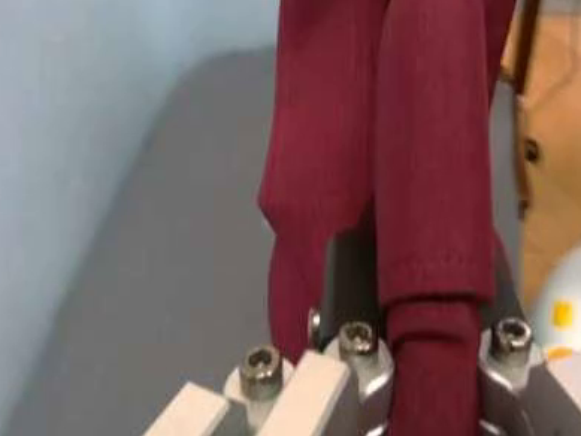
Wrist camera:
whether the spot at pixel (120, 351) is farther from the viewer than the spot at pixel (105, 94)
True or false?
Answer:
False
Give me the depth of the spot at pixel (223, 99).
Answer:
33.1 in
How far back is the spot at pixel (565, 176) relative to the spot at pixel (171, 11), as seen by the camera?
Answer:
11.6 in
